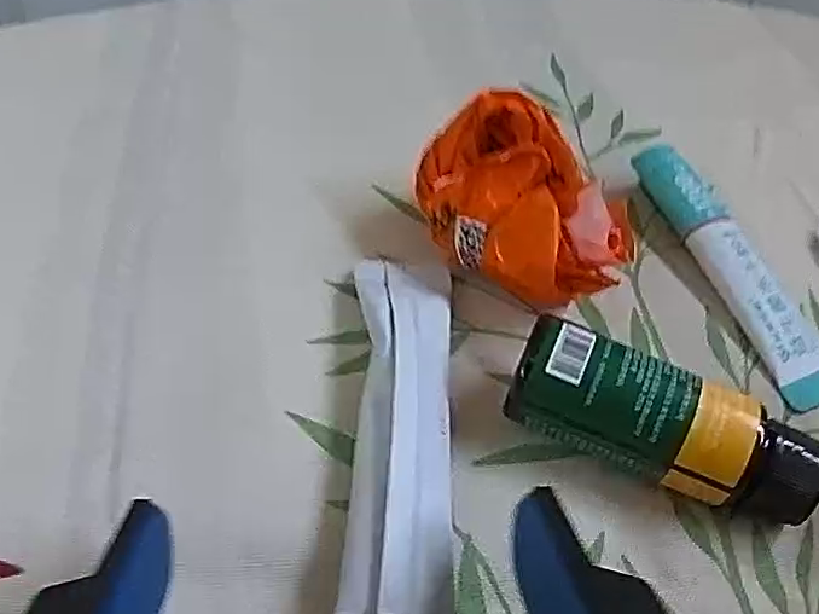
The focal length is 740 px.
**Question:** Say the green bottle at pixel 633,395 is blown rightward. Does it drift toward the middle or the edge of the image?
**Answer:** The edge.

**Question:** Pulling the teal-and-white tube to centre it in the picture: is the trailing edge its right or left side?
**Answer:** Right.

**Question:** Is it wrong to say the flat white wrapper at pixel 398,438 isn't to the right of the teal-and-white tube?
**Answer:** No.

